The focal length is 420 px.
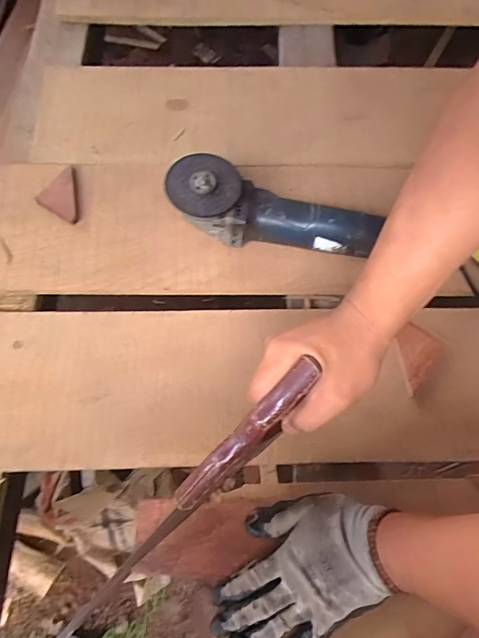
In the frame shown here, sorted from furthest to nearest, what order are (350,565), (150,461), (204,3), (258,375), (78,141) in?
(204,3) → (78,141) → (150,461) → (350,565) → (258,375)

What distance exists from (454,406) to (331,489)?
16.4 cm

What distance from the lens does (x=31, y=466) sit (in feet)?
1.468

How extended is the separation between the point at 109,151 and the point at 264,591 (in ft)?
1.879

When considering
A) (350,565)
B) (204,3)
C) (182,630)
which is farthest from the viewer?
(182,630)

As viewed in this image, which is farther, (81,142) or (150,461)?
(81,142)

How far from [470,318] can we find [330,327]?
28.5 cm

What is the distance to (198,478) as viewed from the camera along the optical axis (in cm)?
32.9

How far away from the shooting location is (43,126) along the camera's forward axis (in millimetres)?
605

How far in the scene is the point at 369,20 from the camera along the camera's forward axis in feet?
2.440

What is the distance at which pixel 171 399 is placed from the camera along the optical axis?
0.477 m

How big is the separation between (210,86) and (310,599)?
26.04 inches

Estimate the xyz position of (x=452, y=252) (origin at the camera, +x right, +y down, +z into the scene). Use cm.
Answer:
(15.6, -4.9, 30.9)

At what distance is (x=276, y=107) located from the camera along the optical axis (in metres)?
0.638

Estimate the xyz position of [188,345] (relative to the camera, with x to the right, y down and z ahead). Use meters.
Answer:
(-0.060, 0.031, 0.500)

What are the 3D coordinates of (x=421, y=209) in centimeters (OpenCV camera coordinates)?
(13.4, -8.1, 31.3)

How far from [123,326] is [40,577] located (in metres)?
0.841

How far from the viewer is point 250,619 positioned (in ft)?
1.234

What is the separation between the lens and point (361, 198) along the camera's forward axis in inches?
23.32

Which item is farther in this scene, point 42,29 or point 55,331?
point 42,29

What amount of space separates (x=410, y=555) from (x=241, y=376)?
23.9 centimetres

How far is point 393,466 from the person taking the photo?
0.467 metres

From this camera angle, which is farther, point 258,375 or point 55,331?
point 55,331
